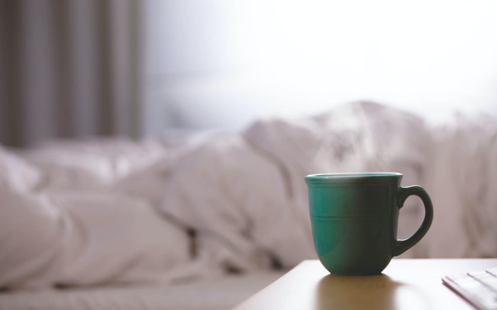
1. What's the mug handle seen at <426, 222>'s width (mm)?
34 millimetres
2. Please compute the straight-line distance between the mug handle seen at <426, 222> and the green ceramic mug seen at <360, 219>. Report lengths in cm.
7.4 centimetres
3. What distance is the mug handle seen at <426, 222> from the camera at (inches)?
32.7 inches
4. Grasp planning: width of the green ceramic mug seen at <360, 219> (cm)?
11.4 centimetres
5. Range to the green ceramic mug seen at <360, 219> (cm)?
80.1 centimetres
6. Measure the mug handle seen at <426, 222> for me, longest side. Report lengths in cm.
6.3 centimetres
